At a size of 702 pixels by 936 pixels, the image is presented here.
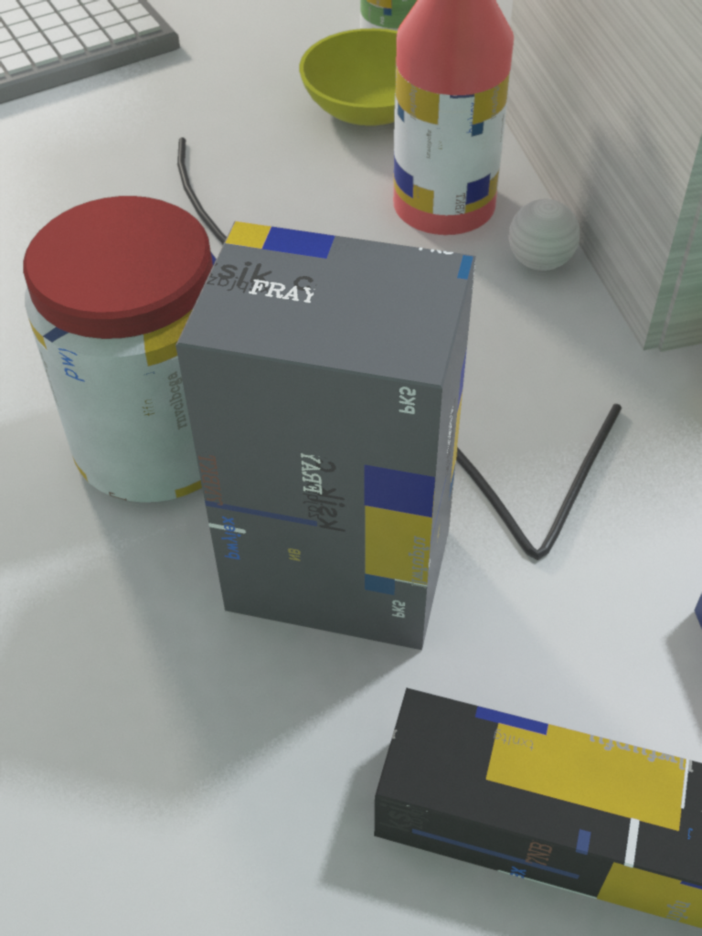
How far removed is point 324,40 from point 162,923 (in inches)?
22.29

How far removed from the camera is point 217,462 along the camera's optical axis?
41.9cm

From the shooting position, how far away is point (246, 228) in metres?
0.411

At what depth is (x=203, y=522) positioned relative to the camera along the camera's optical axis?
53.6 cm

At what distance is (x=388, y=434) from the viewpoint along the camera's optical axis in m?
0.384

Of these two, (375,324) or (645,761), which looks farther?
(645,761)

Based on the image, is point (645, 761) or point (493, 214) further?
point (493, 214)

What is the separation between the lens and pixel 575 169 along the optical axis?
644mm

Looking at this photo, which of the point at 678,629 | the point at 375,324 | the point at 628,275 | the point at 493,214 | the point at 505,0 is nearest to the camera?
the point at 375,324

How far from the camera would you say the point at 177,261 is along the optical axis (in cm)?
46.7

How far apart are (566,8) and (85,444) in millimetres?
352

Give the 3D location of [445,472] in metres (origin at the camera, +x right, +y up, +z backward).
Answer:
(0.037, -0.002, -0.440)

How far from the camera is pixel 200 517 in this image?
0.538 metres

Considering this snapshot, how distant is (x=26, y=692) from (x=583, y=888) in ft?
0.795

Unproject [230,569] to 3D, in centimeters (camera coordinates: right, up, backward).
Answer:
(-5.1, -4.3, -47.6)

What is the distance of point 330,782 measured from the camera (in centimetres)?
45.4

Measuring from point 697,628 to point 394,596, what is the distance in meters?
0.141
